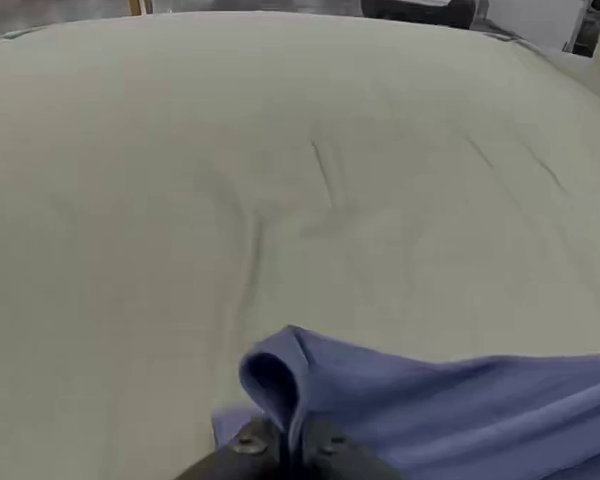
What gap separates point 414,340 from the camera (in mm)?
273

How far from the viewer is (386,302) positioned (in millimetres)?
294

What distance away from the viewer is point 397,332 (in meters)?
0.28

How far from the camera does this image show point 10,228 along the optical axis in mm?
317

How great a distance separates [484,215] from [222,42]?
0.55m

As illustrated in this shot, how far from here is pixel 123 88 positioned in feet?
1.72

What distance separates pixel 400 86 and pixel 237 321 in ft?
1.54

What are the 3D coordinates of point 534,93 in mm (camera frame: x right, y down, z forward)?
(446, -275, 662)

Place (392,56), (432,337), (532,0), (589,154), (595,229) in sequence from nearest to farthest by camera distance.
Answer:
(432,337), (595,229), (589,154), (392,56), (532,0)

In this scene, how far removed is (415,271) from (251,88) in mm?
357

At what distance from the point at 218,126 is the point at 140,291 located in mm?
242

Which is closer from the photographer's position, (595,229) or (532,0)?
(595,229)

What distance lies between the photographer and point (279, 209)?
1.172ft

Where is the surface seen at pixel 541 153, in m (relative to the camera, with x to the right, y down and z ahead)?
(0.330, -0.117, 0.489)

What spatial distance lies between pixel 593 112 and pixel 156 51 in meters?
0.84

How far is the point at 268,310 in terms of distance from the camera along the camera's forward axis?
281mm

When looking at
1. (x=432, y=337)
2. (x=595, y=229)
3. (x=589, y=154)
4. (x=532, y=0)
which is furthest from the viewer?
(x=532, y=0)

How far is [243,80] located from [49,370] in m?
0.46

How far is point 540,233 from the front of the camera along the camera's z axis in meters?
0.37

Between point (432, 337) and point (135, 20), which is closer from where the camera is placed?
point (432, 337)

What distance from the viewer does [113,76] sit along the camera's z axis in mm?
555

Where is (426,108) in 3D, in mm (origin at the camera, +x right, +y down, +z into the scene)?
(179, -185, 539)

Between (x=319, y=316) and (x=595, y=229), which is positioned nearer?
(x=319, y=316)
